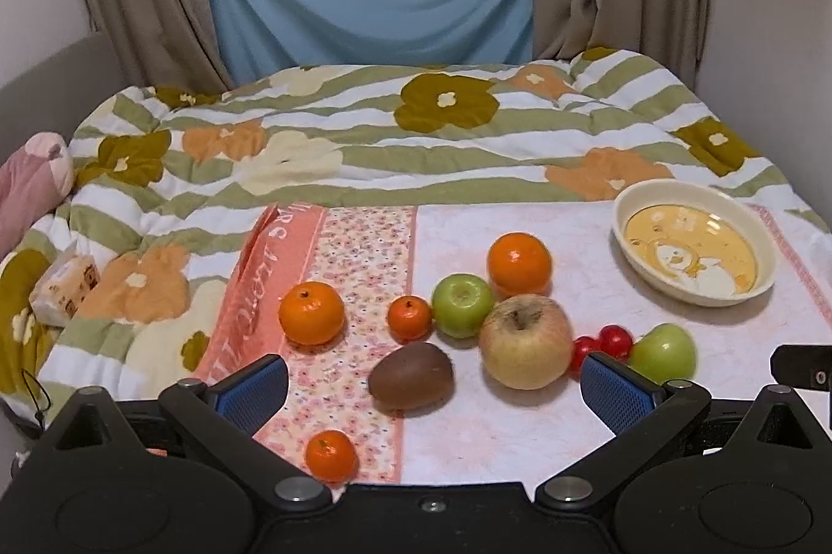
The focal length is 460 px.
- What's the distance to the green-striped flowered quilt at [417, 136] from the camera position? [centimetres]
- Around 103.7 cm.
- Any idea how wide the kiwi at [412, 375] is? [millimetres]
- Around 64 mm.
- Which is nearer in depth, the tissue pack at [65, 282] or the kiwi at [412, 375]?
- The kiwi.
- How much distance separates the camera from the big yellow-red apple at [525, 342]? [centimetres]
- Around 31.5 cm.
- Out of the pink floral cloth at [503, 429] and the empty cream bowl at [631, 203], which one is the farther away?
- The empty cream bowl.
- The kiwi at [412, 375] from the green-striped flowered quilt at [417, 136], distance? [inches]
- Around 31.3 in.
